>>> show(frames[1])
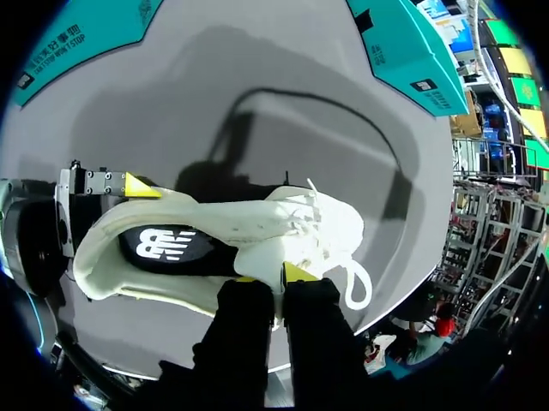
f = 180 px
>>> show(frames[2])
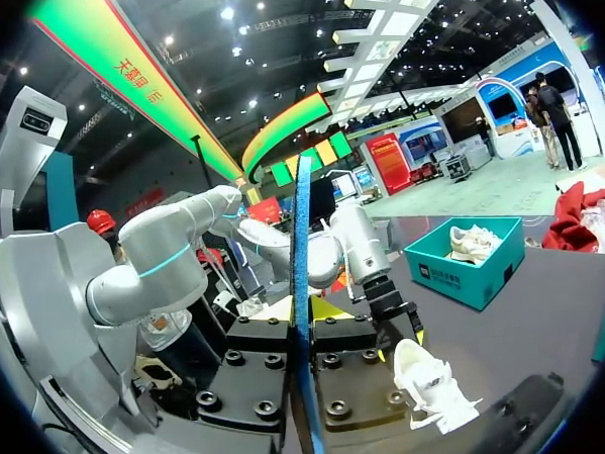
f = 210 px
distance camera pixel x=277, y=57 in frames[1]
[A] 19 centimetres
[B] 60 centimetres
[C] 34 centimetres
A
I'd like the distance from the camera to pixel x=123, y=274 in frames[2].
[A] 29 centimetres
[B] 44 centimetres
A
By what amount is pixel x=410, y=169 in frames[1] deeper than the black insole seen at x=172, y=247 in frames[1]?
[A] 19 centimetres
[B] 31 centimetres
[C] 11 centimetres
A
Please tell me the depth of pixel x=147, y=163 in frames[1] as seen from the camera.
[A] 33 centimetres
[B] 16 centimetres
B
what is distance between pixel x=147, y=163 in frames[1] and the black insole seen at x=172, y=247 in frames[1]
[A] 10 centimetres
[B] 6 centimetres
A
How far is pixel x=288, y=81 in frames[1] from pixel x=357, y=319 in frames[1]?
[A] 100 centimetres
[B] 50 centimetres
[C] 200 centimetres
B
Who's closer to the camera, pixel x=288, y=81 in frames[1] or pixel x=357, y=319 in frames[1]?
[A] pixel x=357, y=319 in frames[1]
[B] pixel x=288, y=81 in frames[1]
B
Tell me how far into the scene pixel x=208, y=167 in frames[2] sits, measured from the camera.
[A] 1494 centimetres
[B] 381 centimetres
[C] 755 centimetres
C
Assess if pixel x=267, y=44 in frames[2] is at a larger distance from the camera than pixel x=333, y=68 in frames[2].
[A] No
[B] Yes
A
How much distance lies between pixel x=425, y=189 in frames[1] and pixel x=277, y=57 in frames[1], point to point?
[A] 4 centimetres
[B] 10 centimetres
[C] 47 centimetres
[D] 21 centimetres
C
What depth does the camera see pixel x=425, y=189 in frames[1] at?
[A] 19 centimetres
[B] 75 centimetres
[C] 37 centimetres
C
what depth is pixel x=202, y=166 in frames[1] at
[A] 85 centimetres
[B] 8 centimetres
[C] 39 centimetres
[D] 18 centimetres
D
